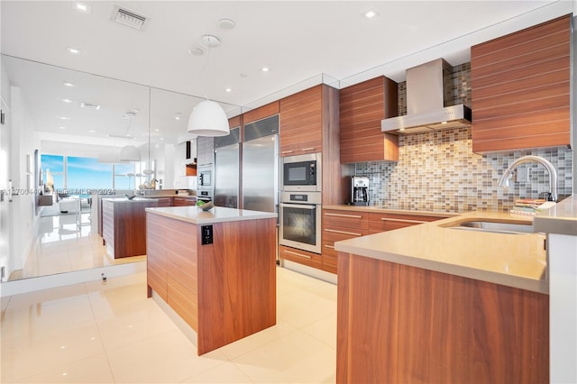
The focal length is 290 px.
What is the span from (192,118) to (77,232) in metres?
2.71

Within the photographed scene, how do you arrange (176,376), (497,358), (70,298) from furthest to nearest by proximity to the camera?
(70,298)
(176,376)
(497,358)

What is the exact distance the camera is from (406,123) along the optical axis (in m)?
3.03

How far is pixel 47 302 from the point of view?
282cm

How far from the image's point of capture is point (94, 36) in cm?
268

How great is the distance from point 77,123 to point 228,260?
363 cm

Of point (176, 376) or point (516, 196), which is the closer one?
point (176, 376)

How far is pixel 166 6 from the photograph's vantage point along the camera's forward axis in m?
2.27

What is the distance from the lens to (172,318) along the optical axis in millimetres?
2438

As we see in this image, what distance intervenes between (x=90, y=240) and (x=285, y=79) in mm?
3502

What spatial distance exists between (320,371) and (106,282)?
9.18ft

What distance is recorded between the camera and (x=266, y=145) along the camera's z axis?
4.30m

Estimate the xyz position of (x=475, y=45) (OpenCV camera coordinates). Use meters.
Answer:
(1.73, -1.35, 2.63)

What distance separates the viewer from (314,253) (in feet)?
11.9

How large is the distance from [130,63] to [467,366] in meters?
3.87

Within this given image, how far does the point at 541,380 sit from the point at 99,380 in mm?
2087

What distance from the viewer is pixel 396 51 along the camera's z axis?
304 centimetres

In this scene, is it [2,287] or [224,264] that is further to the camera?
[2,287]

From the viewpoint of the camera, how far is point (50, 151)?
3768mm

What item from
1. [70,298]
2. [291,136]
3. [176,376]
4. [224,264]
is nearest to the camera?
[176,376]

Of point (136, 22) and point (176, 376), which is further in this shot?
point (136, 22)

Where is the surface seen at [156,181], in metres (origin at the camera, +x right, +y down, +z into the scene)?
(-2.02, -0.16, 4.36)

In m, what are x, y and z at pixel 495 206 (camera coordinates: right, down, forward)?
(2.04, 0.15, 2.81)
